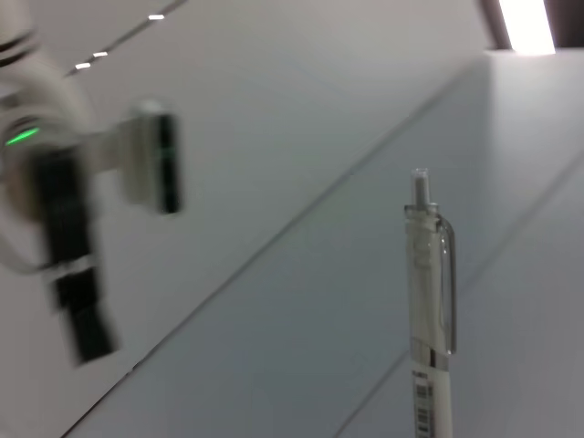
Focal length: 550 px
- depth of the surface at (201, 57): 88cm
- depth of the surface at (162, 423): 77cm
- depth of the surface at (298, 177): 100cm
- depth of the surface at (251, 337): 80cm
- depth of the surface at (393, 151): 97cm
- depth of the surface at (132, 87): 83cm
